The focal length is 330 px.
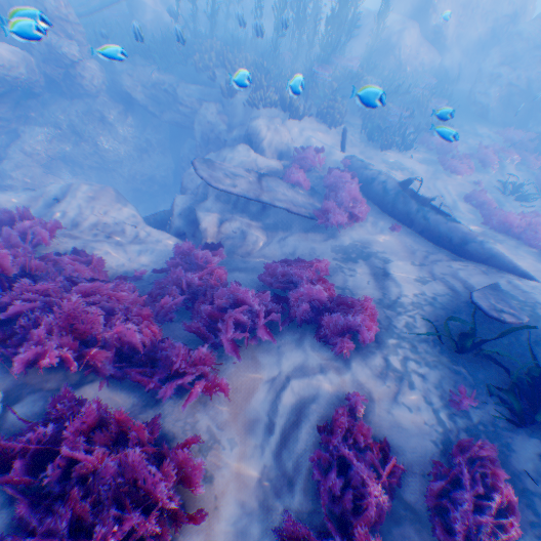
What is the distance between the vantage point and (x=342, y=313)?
18.9 ft

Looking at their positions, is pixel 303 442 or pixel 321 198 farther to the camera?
pixel 321 198

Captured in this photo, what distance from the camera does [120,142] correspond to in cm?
1565

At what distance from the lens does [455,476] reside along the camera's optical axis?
3.85 metres

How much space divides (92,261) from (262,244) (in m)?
4.29

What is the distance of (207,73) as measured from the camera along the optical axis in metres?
14.8

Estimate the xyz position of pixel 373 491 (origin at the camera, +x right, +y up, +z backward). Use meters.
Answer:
(1.15, -2.46, -3.44)

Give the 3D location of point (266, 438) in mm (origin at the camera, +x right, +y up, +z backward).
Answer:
(-43, -2235, -4220)

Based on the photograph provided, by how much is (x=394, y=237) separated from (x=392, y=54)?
1554 centimetres

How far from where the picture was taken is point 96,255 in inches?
293

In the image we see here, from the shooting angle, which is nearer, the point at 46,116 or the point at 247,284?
the point at 247,284

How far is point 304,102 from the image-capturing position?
1547 centimetres

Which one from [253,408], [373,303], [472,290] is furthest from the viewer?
[472,290]

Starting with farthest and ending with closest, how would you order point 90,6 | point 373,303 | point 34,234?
point 90,6, point 34,234, point 373,303

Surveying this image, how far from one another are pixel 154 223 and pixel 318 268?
6.25 meters

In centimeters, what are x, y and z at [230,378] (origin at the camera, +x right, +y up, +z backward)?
(-61, -166, -492)

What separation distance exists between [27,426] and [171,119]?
14359mm

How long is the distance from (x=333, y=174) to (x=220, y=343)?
787 cm

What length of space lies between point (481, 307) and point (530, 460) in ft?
8.90

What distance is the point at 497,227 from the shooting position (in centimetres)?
1099

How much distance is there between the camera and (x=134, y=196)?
17.5 m

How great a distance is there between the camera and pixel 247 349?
5487 millimetres

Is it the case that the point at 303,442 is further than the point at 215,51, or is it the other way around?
the point at 215,51
